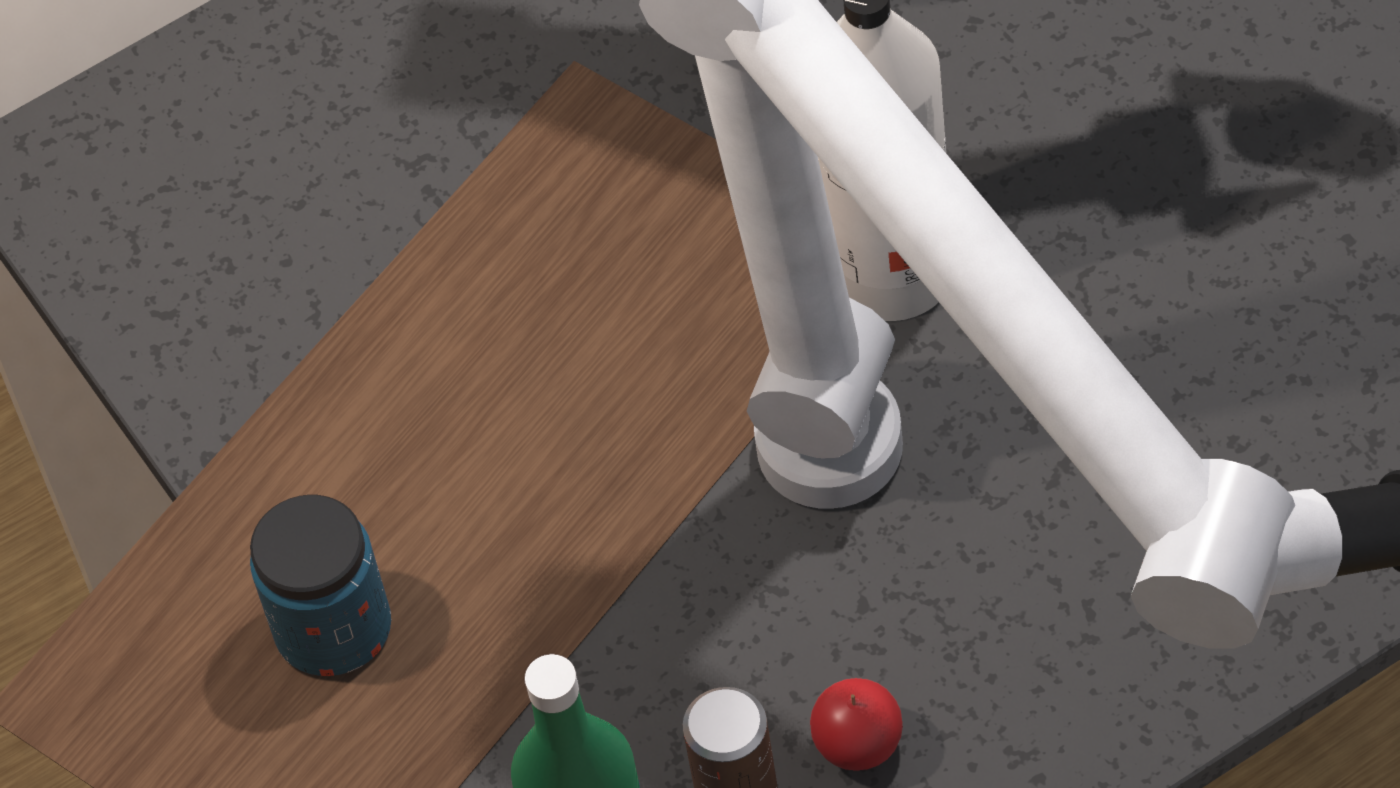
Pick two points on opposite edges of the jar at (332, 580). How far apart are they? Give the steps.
Physical size ≈ 7.8 cm
Endpoints: (262, 604), (376, 566)
Size in pixels = √((376 - 262)² + (604 - 566)²) = 120 px
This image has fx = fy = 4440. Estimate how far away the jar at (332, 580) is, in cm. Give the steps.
Distance from the camera = focal length · physical size / size in pixels = 4440 · 7.8 / 120 = 288.6 cm
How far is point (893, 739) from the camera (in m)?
2.88
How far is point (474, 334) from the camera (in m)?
3.12
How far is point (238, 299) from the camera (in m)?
3.16
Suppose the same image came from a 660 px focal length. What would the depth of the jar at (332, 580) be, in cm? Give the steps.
Distance from the camera = focal length · physical size / size in pixels = 660 · 7.8 / 120 = 42.9 cm
